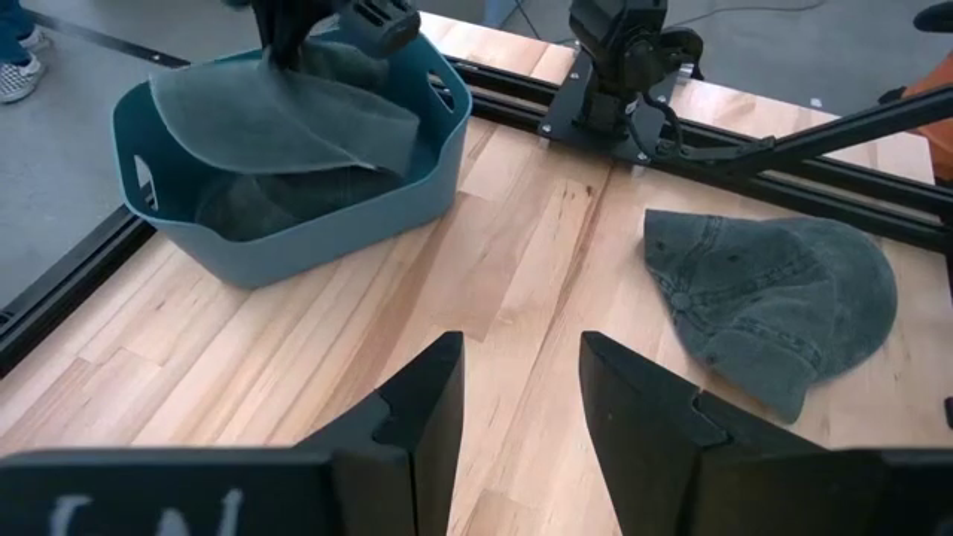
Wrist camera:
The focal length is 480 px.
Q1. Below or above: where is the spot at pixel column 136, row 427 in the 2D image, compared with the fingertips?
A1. below

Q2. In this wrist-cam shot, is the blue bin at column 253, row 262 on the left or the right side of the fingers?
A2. left

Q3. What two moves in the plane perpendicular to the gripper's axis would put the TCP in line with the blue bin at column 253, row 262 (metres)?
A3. left 0.201m and down 0.074m

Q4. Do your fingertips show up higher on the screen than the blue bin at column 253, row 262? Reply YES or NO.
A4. NO

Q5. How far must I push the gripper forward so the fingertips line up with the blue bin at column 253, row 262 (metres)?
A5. 0.283m

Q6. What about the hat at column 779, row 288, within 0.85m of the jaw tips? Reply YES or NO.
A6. YES

